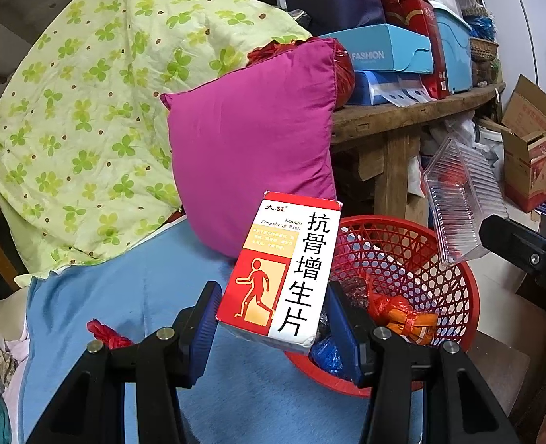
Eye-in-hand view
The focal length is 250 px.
Operator: I wonder if the spot at x=443, y=178 is further away from the camera than the spot at x=360, y=278.
(a) No
(b) Yes
Robot: a
Operator: The spot at x=264, y=390 is how far from the spot at x=223, y=101?
(a) 20.2 cm
(b) 42.2 cm
Robot: b
Operator: what's the real distance the spot at x=126, y=90 to the spot at x=360, y=278
(a) 52.2 cm
(b) 201.2 cm
(c) 102.5 cm
Robot: c
Operator: Which is the closer of the two, the spot at x=223, y=101 or the spot at x=289, y=16?
(a) the spot at x=289, y=16
(b) the spot at x=223, y=101
Robot: b
Operator: the camera and the spot at x=383, y=307 more than 20 cm apart?
(a) No
(b) Yes
Robot: b
Operator: What's the range from the camera to the spot at x=126, y=90?
(a) 74.6 cm
(b) 290.4 cm
(c) 184.6 cm
(d) 117.3 cm
Robot: a
